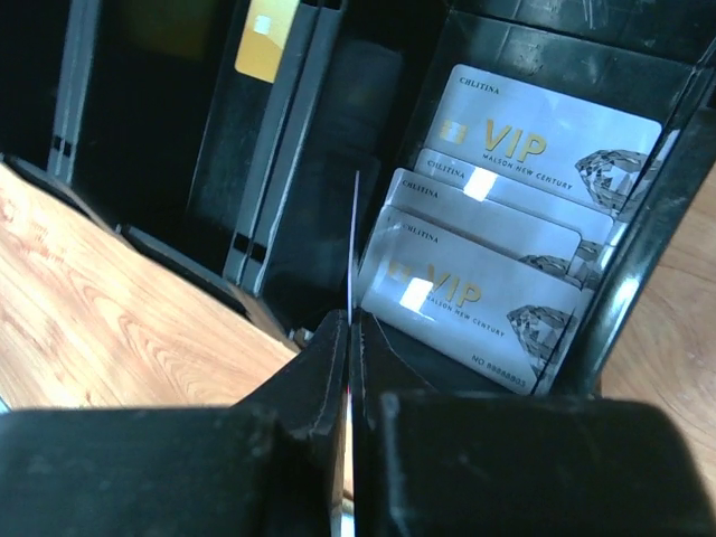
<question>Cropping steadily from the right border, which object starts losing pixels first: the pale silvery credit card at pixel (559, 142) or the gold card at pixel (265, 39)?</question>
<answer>the pale silvery credit card</answer>
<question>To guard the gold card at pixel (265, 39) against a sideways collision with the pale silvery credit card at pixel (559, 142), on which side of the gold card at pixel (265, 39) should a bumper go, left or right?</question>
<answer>right</answer>
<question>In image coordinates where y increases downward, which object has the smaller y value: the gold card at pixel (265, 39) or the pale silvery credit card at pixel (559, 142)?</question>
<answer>the gold card</answer>
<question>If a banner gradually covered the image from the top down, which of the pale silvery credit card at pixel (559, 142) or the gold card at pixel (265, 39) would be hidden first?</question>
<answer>the gold card</answer>
